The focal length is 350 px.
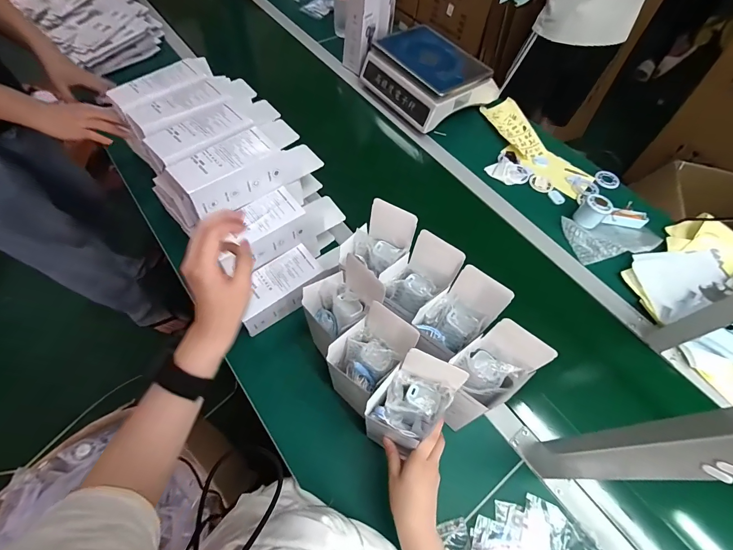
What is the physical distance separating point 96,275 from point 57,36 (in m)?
0.66

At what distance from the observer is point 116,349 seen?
1.69m

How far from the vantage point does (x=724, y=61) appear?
1.37m

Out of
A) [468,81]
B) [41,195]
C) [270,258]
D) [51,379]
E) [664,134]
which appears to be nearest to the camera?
[270,258]

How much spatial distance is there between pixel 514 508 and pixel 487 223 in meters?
0.54

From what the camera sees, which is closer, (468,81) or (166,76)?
(166,76)

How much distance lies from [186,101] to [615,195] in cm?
97.1

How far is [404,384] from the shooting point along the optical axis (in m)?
0.43

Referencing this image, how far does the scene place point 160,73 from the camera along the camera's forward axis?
64.5 centimetres

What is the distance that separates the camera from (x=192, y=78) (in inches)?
25.20

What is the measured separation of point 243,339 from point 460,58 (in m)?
0.85

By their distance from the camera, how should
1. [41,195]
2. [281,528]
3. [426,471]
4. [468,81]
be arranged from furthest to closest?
[41,195] > [468,81] > [426,471] > [281,528]

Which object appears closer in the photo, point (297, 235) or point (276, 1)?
point (297, 235)

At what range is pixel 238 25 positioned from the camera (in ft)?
5.53

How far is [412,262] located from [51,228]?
3.345 ft

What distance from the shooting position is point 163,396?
0.35 meters

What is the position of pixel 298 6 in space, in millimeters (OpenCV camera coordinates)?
(-244, -965, 1257)

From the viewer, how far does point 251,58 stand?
183.8cm

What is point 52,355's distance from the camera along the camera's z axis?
1468 mm

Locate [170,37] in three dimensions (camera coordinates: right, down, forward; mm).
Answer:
(-600, -728, 1070)

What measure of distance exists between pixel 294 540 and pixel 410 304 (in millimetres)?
314

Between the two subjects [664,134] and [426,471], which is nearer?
[426,471]

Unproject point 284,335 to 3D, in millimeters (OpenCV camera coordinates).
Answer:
(-147, 109, 630)
